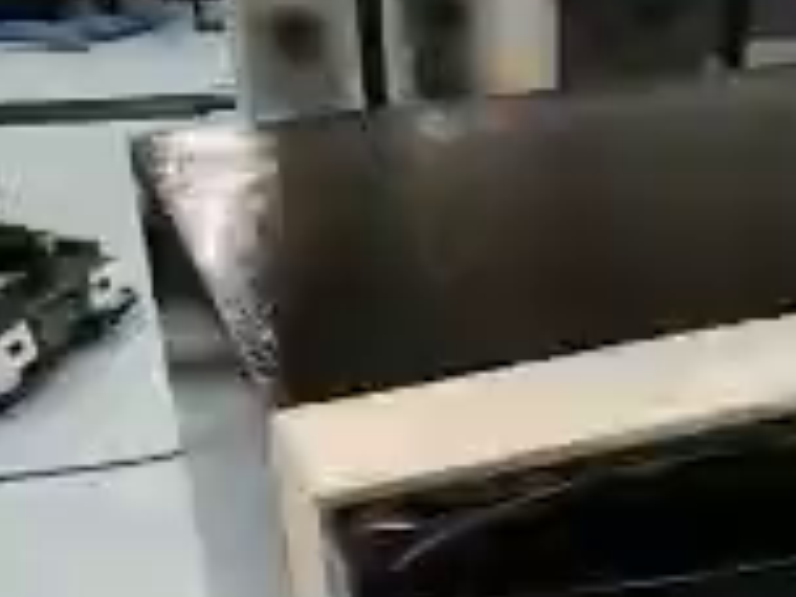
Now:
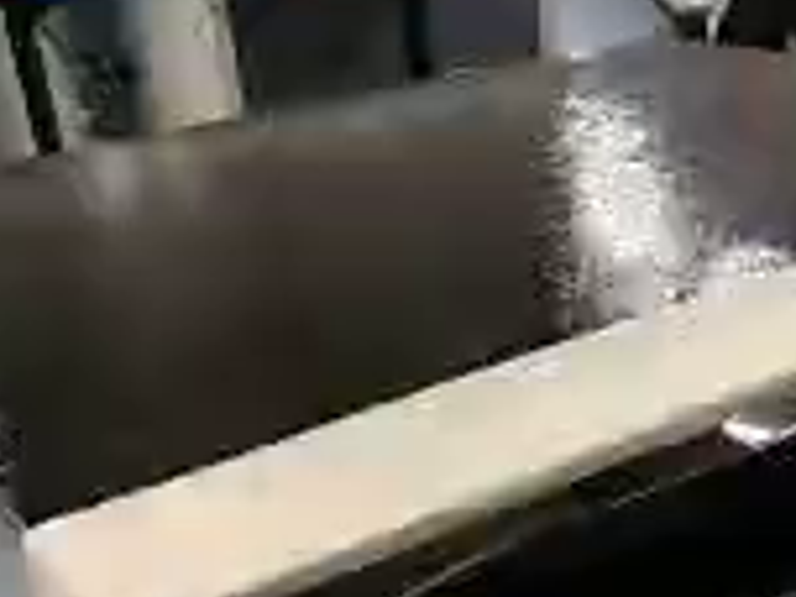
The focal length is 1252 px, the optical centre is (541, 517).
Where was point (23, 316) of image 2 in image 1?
[313, 252]
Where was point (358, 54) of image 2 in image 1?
[674, 17]
